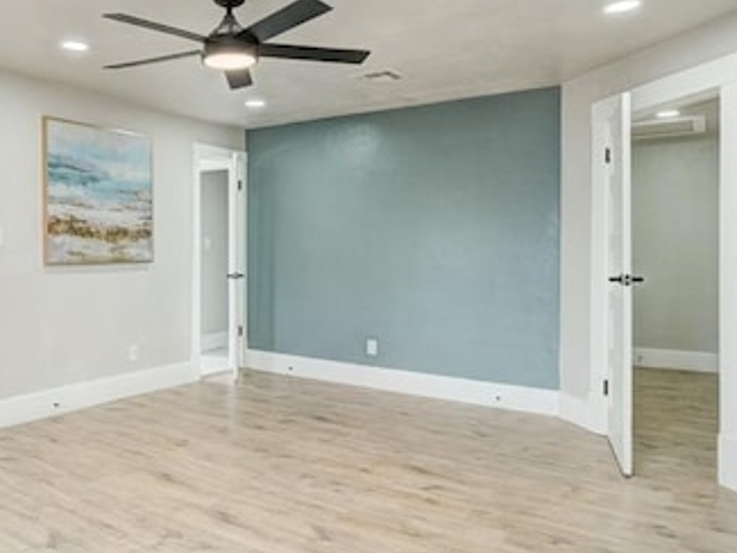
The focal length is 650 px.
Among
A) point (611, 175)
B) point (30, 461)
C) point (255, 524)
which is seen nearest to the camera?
point (255, 524)

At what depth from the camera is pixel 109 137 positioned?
4998 millimetres

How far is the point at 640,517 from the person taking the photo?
136 inches

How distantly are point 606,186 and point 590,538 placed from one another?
2490mm

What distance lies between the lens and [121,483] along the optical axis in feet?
11.0

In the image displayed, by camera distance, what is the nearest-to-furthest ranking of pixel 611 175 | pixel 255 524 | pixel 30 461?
pixel 255 524 < pixel 30 461 < pixel 611 175

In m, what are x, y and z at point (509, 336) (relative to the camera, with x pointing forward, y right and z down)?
(5.59, 1.05, 0.47)

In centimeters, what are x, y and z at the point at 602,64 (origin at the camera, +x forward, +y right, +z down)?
(481, 151, -145)

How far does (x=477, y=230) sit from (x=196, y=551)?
3.72 metres

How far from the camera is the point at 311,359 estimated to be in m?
6.45

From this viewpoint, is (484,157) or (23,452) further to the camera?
(484,157)

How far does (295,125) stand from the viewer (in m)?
6.44

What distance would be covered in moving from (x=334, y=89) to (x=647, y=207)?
4249mm

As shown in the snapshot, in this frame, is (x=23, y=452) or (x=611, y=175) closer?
(x=23, y=452)

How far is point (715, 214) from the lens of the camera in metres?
7.55

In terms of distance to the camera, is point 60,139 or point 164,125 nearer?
point 60,139

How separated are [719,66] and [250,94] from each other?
9.93 ft

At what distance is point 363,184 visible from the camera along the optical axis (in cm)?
611

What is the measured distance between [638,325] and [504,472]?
439cm

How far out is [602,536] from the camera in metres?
3.20

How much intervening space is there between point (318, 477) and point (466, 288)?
8.27 ft

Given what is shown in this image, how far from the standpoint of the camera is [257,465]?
3.80 metres

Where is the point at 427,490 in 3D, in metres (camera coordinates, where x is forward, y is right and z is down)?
(3.60, 0.27, 1.12)
